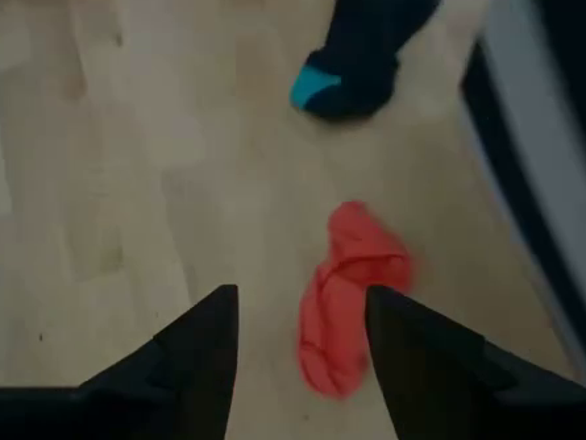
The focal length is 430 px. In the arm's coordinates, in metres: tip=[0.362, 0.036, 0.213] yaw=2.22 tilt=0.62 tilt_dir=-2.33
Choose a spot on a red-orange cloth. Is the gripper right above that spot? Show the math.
Red-orange cloth: at (366, 261)
Going straight down, the gripper lands at: (310, 326)
Gap right in the picture ≈ 0.040 m
Gap up in the picture ≈ 0.045 m
Picture right, in the arm's axes = (cos(yaw), sin(yaw)) = (cos(2.22), sin(2.22)) = (-0.605, 0.797)
Picture up, in the arm's axes = (-sin(yaw), cos(yaw)) = (-0.797, -0.605)
Move = gap right × picture right + gap up × picture up = 0.040 × (-0.605, 0.797) + 0.045 × (-0.797, -0.605) = (-0.060, 0.005) m
New position = tip + move = (0.362, 0.036) + (-0.060, 0.005) = (0.302, 0.041) m
Distance to move = √((-0.060)² + 0.005²) = 0.060 m
Lined up (within 0.02 m)? 0.060 ≥ 0.02, so no
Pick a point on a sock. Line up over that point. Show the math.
Sock: at (343, 88)
Going straight down, the gripper lands at: (310, 326)
Gap right in the picture ≈ 0.028 m
Gap up in the picture ≈ 0.178 m
Picture right, in the arm's axes = (cos(yaw), sin(yaw)) = (cos(2.22), sin(2.22)) = (-0.605, 0.797)
Picture up, in the arm's axes = (-sin(yaw), cos(yaw)) = (-0.797, -0.605)
Move = gap right × picture right + gap up × picture up = 0.028 × (-0.605, 0.797) + 0.178 × (-0.797, -0.605) = (-0.159, -0.085) m
New position = tip + move = (0.362, 0.036) + (-0.159, -0.085) = (0.203, -0.049) m
Distance to move = √((-0.159)² + (-0.085)²) = 0.180 m
Lined up already (within 0.02 m)? 0.180 ≥ 0.02, so no
